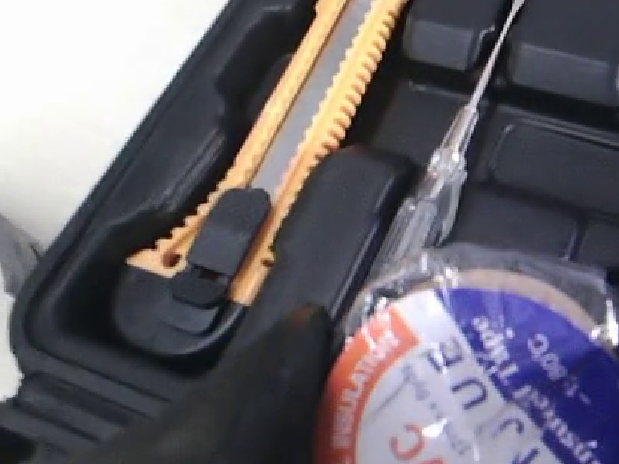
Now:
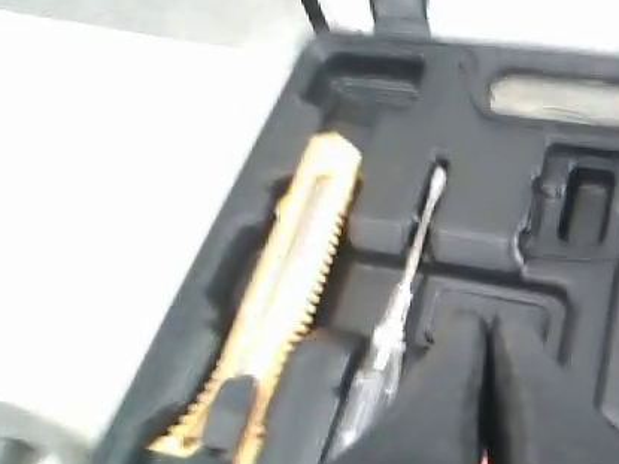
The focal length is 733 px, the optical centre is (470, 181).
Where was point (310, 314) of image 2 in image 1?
[343, 126]
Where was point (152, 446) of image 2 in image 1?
[130, 259]
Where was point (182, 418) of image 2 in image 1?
[175, 230]
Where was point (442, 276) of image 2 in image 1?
[516, 107]
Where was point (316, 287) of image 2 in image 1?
[354, 96]
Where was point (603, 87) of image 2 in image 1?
out of view
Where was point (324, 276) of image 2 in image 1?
[364, 85]
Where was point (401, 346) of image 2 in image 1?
[461, 177]
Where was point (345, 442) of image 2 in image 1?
[384, 275]
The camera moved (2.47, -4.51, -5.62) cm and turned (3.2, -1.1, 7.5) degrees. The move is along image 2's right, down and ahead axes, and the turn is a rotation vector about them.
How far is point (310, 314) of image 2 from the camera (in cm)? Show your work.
Match in image 1: (343, 126)
Lens distortion: small
With the camera's turn undone = (343, 126) rotated by (-3.2, 1.1, -7.5) degrees = (354, 183)
Parallax in y = 183 − 314 = -131 px
Pixels from centre = 183 − 181 = 2 px
Depth = (focal length × move down − pixels from centre × move ahead) ÷ parallax = (733 × (-4.51) − 2 × (-5.62)) ÷ (-131) = (-3305.83 − (-11.24)) ÷ (-131) = -3294.59 ÷ (-131) = 25.1 cm
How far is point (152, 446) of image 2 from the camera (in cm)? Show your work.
Match in image 1: (130, 259)
Lens distortion: small
With the camera's turn undone = (130, 259) rotated by (-3.2, 1.1, -7.5) degrees = (160, 343)
Parallax in y = 343 − 446 = -103 px
Pixels from centre = 343 − 181 = 162 px
Depth = (focal length × move down − pixels from centre × move ahead) ÷ parallax = (733 × (-4.51) − 162 × (-5.62)) ÷ (-103) = (-3305.83 − (-910.44)) ÷ (-103) = -2395.39 ÷ (-103) = 23.3 cm
